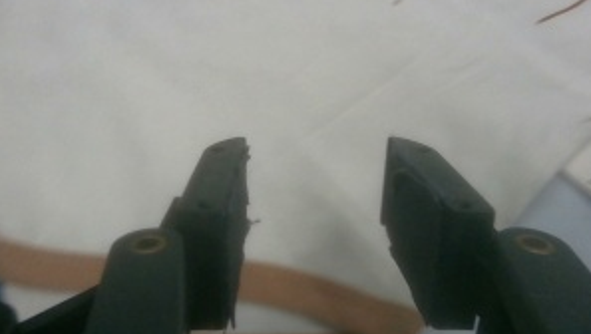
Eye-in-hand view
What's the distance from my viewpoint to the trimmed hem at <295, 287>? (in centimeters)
12.9 cm.
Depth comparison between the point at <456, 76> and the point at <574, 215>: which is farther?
The point at <456, 76>.
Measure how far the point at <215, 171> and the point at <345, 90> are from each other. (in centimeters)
8.5 cm.
